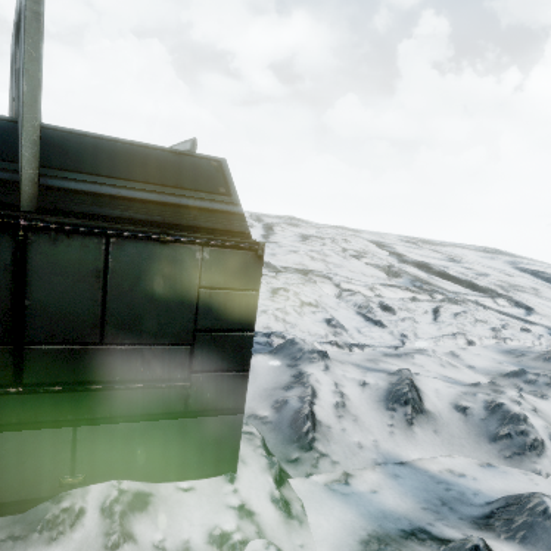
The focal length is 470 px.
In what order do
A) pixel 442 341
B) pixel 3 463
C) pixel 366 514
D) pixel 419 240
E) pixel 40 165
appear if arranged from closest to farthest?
1. pixel 3 463
2. pixel 40 165
3. pixel 366 514
4. pixel 442 341
5. pixel 419 240

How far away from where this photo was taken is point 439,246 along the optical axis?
41736mm

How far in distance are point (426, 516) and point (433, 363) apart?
242 inches

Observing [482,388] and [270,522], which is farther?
[482,388]

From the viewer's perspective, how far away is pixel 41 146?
14.9 ft

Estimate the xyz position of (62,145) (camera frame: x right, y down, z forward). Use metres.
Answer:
(-2.14, -1.29, 4.69)

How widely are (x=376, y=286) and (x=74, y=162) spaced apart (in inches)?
628

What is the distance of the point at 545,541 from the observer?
4.82m

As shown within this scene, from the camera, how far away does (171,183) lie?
5.10 m

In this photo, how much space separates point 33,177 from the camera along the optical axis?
13.0 feet

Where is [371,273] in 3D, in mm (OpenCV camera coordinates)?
(4329, 18, 22551)

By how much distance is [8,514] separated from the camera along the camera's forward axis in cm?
383

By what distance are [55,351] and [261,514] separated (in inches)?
107

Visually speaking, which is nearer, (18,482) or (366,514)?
(18,482)

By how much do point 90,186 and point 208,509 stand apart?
135 inches

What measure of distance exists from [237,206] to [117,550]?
12.1 ft

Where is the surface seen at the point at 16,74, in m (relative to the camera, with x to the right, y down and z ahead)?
(-2.82, -2.16, 5.13)

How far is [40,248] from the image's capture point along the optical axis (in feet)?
12.4

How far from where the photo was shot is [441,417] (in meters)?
8.17

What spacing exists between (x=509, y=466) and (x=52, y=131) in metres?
7.70

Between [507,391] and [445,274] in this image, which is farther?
[445,274]

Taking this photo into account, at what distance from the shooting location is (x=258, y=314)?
12.6m

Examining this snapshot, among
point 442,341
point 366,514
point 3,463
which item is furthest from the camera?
point 442,341
